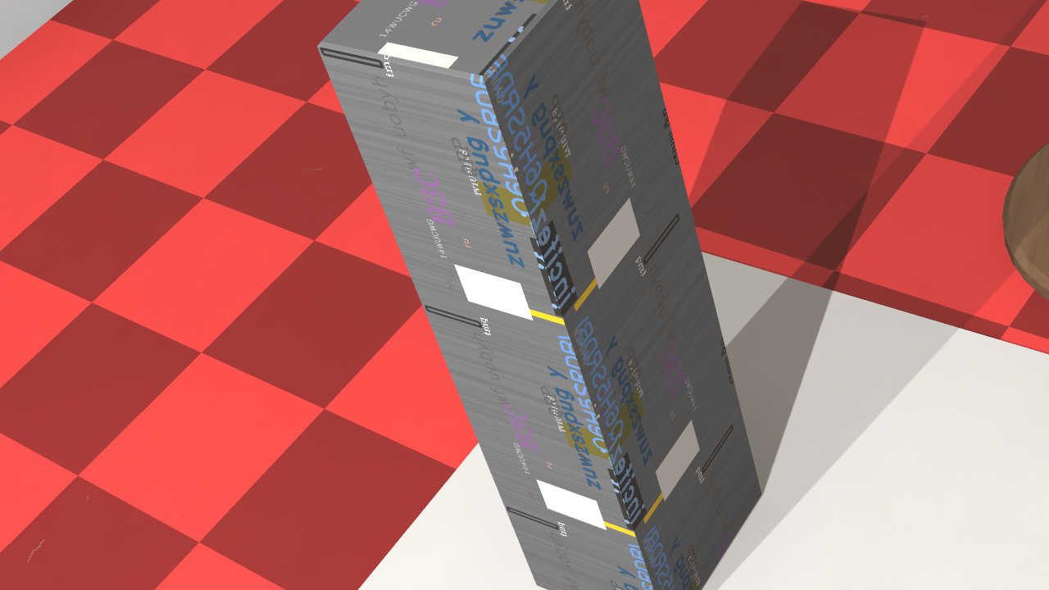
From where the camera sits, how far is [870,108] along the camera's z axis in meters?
0.56

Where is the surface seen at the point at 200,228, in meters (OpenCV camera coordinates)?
(-0.108, -0.022, 0.598)

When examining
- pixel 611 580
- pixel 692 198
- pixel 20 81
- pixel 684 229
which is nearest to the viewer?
pixel 684 229

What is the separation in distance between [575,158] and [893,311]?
17.5cm

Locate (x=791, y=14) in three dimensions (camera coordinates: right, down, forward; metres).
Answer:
(0.090, -0.094, 0.601)

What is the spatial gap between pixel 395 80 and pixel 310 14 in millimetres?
354

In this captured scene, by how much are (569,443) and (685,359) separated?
0.03 metres

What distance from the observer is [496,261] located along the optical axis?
0.36 meters

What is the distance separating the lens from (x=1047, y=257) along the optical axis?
48.3 centimetres

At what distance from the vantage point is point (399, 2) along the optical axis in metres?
0.34

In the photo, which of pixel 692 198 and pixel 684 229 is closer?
pixel 684 229

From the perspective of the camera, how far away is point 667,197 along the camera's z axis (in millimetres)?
381

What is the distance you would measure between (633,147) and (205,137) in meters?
0.30

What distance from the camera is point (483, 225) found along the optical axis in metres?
0.35

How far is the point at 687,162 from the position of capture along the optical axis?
1.838 feet

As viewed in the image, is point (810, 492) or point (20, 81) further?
point (20, 81)

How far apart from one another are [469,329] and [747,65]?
237 mm

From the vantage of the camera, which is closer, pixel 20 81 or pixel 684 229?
pixel 684 229

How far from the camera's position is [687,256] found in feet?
1.29

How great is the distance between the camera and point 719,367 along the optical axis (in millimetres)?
420

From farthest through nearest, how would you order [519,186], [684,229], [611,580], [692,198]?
[692,198] > [611,580] > [684,229] > [519,186]

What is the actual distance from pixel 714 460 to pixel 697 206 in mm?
133

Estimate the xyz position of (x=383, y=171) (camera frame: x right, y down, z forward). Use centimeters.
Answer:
(-2.8, -2.5, 35.7)
